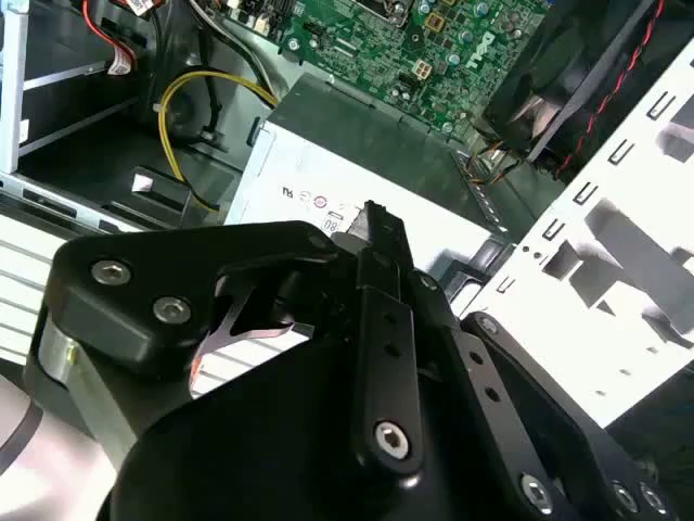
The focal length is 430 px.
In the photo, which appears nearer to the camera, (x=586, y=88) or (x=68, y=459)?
(x=586, y=88)

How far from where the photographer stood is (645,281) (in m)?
0.32

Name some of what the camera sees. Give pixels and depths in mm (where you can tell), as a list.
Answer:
- power supply (358, 151): 229 mm
- yellow cable (162, 113)
- board (435, 53): 311 mm

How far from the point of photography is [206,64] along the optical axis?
12.86 inches

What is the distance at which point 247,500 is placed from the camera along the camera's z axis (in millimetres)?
56

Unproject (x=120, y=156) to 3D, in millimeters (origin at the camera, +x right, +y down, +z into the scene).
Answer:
(-157, -70, 297)

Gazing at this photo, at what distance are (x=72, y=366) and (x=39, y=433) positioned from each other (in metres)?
0.42

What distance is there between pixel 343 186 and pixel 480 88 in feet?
0.57

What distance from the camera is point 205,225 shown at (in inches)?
11.31

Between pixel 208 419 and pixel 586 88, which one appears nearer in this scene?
pixel 208 419

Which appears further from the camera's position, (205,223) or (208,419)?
(205,223)

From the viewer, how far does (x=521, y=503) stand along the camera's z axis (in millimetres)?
63

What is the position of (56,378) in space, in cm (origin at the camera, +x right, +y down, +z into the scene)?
(-5.5, 2.3, 8.1)

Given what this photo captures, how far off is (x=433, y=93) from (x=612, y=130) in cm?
16.3

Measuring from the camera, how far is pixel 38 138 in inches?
9.17

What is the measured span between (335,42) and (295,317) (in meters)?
0.26

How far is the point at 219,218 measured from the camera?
295 millimetres

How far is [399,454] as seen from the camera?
0.07m
